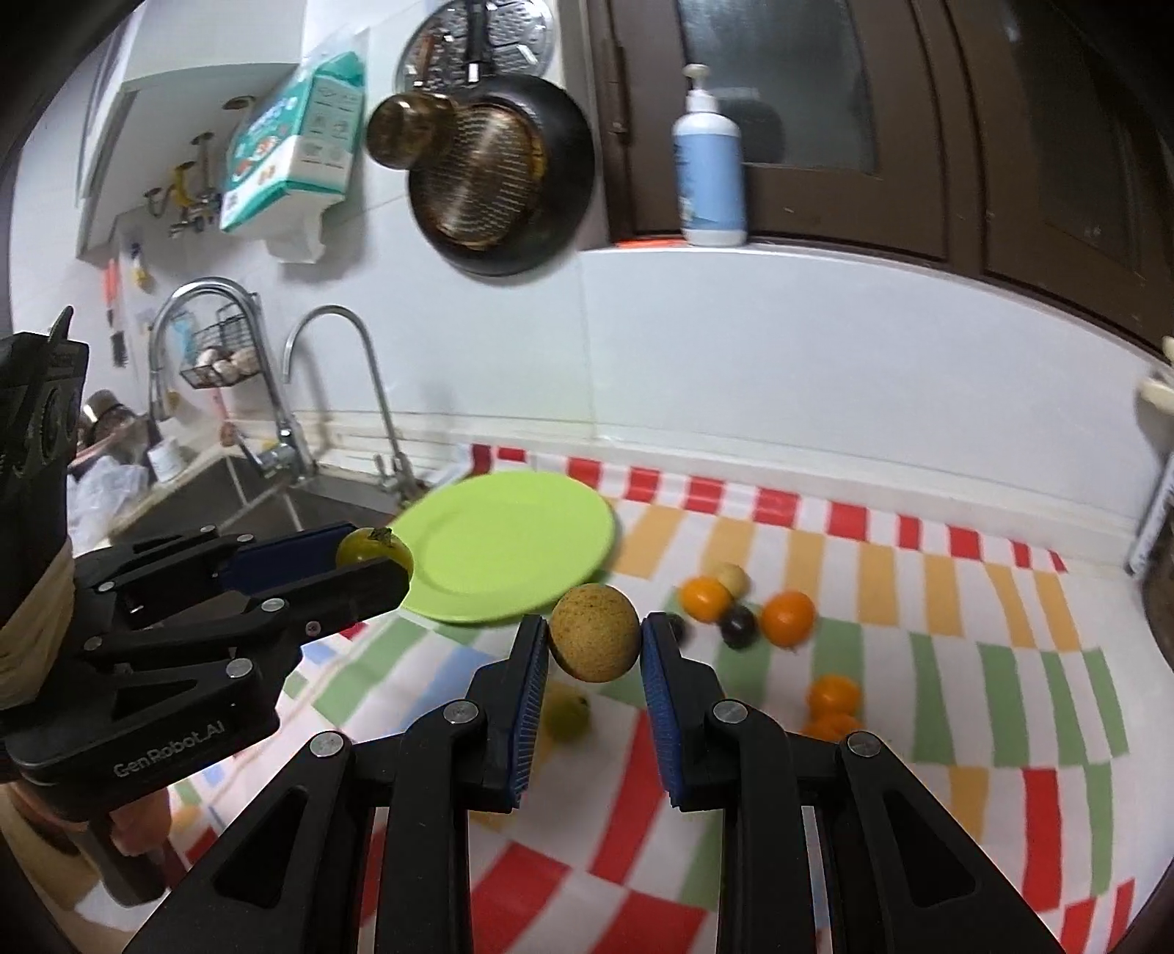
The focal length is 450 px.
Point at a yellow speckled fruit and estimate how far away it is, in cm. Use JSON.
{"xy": [360, 544], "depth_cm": 14.6}
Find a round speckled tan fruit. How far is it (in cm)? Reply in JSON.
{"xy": [593, 621], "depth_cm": 10.9}
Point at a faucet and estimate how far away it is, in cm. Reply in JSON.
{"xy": [401, 478], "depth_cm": 50.8}
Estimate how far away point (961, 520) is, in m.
0.342
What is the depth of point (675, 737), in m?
0.072
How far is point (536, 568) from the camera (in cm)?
37.3
